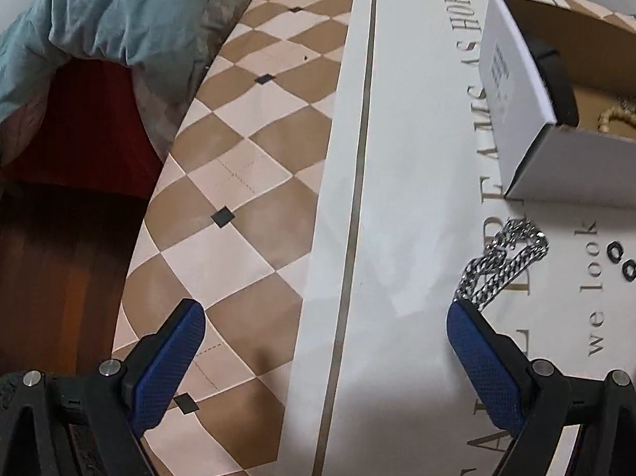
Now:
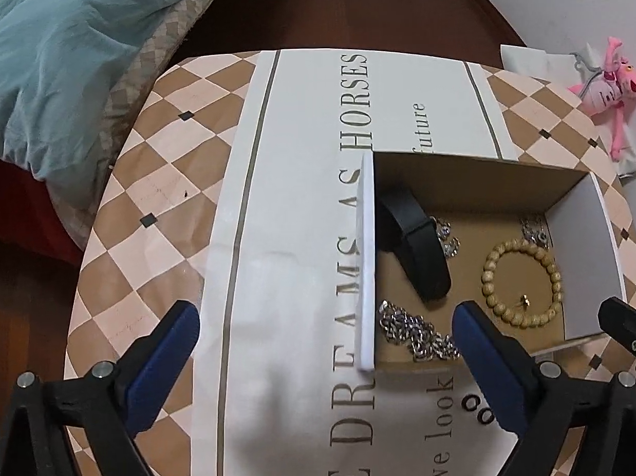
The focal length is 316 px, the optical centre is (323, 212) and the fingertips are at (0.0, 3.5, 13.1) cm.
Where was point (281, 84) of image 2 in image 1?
out of view
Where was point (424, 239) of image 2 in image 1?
[552, 66]
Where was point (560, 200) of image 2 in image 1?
out of view
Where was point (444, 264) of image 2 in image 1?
[572, 92]
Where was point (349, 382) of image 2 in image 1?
[499, 215]
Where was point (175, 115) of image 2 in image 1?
[283, 10]
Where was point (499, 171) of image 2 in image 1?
[597, 30]
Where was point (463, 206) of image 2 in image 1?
[572, 73]
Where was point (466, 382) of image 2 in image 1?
[608, 228]
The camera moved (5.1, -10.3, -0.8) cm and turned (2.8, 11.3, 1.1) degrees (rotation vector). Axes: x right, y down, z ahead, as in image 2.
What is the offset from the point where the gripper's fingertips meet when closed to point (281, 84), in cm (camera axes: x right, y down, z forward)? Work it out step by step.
In image 1: out of view, so can't triangulate
Depth ≈ 30.9 cm
Right of the camera ≈ -4.4 cm
Down from the camera ≈ -13.4 cm
Offset = (right, down, depth) − fingertips = (-4.4, -13.4, 30.9) − (0.0, 3.5, 13.1) = (-4.4, -16.9, 17.8) cm
If I closed now, would that point be between the fingertips? no
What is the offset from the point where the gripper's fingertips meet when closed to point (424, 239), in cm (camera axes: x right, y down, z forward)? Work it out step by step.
In image 1: (552, 66)
Lens distortion: too large to triangulate
Depth ≈ 17.8 cm
Right of the camera ≈ 5.9 cm
Down from the camera ≈ 1.6 cm
Offset = (right, down, depth) − fingertips = (5.9, 1.6, 17.8) − (0.0, 3.5, 13.1) = (5.9, -1.9, 4.7) cm
If I closed now, would that point be between the fingertips? no
